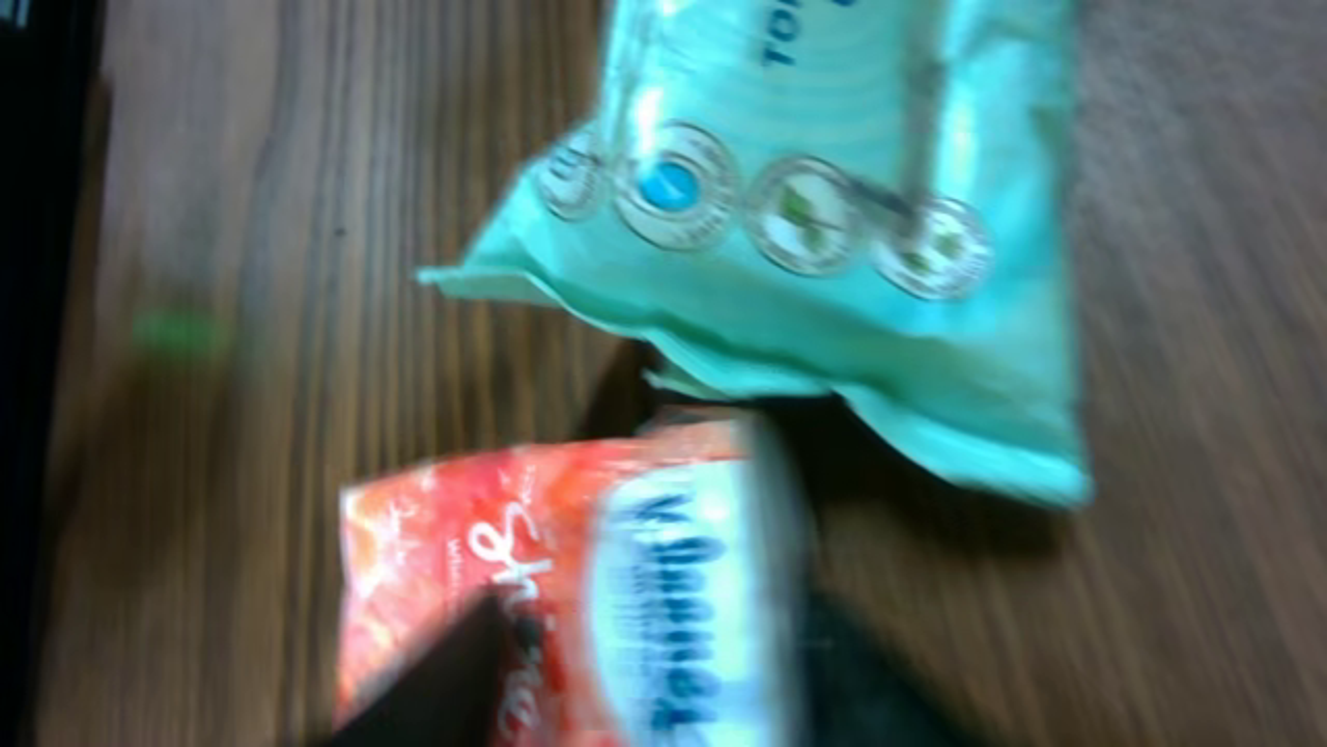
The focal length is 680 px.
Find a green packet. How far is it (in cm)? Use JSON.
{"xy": [784, 218], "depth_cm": 7.7}
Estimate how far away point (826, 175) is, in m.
0.078
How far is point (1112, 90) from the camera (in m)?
0.099
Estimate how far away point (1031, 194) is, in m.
0.081
